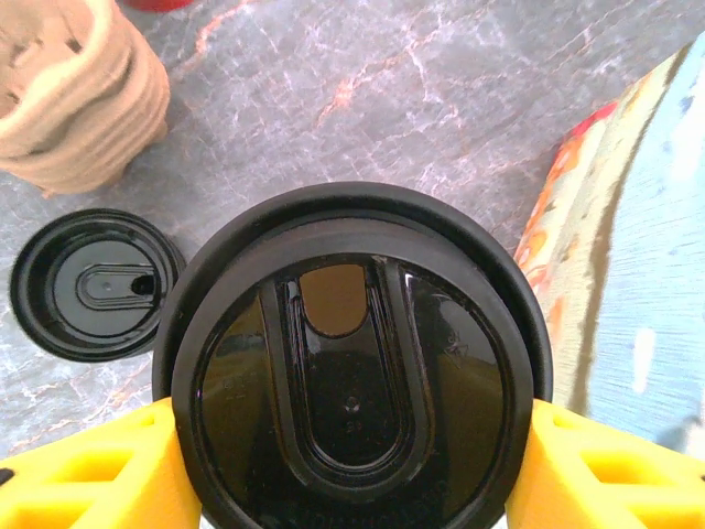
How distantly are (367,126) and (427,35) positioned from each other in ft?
0.28

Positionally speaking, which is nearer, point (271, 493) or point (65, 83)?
point (271, 493)

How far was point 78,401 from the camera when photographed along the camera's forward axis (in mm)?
298

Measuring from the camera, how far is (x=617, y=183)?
199mm

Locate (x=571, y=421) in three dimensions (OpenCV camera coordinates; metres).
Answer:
(0.042, 0.029, 0.081)

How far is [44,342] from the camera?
0.784 ft

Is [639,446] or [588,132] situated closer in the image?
[639,446]

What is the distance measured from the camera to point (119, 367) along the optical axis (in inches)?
11.85

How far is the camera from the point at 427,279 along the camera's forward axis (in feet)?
0.27

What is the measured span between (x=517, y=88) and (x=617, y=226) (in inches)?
7.43

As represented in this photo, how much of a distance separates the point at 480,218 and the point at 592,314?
153 millimetres

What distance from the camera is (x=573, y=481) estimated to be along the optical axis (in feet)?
0.21

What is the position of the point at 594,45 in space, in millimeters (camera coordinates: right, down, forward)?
(193, -171, 334)

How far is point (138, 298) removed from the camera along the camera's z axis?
0.871 feet

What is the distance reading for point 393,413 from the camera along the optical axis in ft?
0.28

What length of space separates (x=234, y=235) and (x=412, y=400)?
4.9 cm

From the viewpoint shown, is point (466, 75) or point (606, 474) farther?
point (466, 75)

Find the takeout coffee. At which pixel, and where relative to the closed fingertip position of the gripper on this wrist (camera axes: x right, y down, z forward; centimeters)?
[353,365], offset (0.0, -1.5, -0.9)
